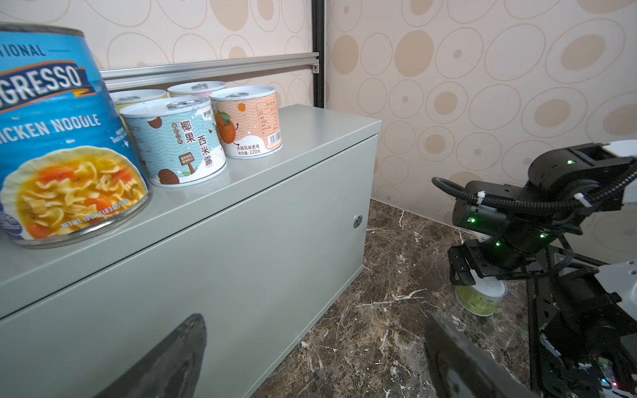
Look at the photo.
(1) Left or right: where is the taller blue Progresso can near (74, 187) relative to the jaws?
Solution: left
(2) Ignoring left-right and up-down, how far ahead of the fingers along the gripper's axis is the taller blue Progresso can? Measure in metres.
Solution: 0.066 m
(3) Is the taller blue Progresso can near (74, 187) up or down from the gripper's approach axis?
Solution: up
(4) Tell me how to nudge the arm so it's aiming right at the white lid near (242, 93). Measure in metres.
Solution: left by 0.078 m, up by 0.075 m
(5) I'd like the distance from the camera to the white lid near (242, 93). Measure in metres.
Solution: 0.247 m
